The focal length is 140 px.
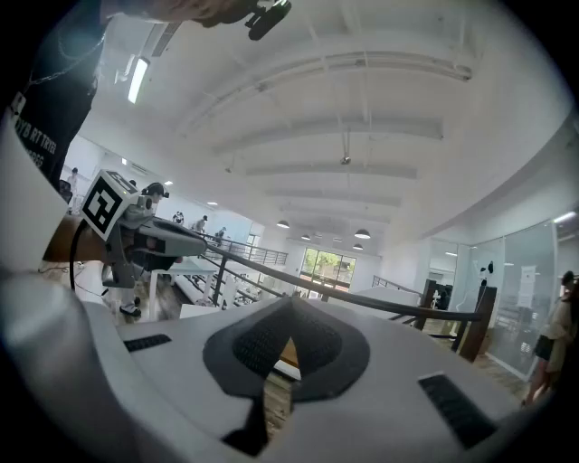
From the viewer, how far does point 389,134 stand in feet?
5.949

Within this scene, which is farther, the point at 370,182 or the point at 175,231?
the point at 370,182

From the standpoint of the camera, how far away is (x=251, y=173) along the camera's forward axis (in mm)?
5079

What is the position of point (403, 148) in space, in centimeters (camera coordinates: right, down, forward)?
(245.3, -178.4, 220.7)

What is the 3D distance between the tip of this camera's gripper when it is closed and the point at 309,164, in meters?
4.436

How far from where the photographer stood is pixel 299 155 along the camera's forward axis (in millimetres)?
3673

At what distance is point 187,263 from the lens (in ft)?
5.014

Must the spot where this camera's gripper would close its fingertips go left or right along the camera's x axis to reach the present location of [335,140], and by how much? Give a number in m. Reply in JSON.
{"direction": "right", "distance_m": 1.038}

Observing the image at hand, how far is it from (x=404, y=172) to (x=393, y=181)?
0.523m

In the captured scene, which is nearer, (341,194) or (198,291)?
(198,291)

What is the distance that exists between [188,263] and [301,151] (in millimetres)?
3650

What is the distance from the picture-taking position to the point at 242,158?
14.510ft

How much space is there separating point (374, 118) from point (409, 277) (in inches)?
153.80

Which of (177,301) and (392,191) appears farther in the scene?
(392,191)

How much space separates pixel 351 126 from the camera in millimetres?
2118

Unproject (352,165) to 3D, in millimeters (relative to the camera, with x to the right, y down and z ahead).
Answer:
(1742, -1821, 3451)

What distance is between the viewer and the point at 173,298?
1.771 meters

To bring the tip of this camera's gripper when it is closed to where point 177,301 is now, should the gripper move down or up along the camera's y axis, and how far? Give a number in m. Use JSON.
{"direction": "down", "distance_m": 1.148}

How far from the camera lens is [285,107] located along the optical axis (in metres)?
2.164

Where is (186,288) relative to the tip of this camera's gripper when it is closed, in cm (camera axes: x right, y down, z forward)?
(-191.6, 101.8, 195.0)

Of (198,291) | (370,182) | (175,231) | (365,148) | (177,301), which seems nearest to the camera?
(175,231)

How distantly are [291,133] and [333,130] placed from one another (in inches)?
36.89

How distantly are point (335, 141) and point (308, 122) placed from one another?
0.765 m

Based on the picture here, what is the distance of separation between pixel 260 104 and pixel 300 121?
92.3 centimetres

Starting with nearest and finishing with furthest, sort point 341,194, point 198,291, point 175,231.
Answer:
point 175,231 < point 198,291 < point 341,194

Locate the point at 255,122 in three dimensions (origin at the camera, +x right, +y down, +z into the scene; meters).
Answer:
(-0.827, -2.545, 2.671)

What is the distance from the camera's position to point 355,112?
1890 mm
